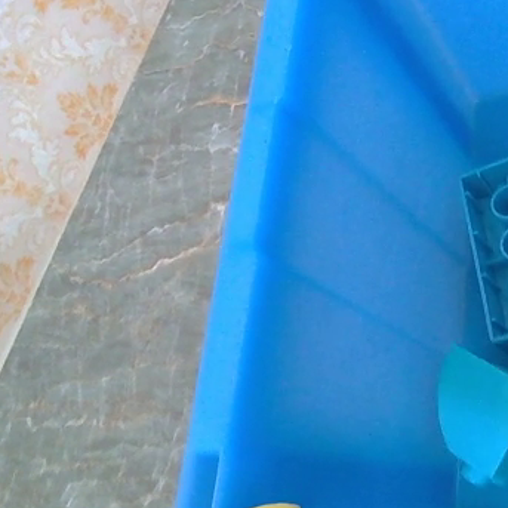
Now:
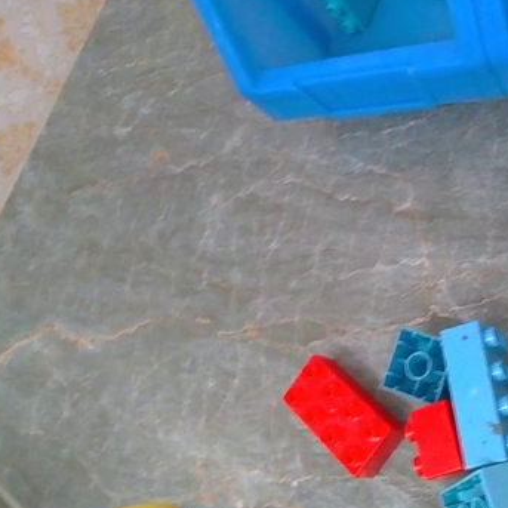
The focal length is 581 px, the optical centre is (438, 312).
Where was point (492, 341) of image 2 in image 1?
out of view
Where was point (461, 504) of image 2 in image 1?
out of view
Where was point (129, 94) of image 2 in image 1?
[75, 480]
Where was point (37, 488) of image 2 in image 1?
out of view
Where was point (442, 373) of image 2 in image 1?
out of view
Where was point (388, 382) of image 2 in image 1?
out of view
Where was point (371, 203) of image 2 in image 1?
out of view
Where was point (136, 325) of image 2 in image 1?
out of view
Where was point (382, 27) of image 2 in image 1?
out of view
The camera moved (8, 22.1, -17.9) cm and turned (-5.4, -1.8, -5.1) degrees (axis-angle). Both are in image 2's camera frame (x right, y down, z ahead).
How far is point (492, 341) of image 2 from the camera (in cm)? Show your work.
Match in image 1: out of view, so can't triangulate
Depth by eye ≈ 26.3 cm
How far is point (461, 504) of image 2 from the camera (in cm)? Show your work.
Match in image 1: out of view, so can't triangulate
Depth by eye ≈ 26.4 cm
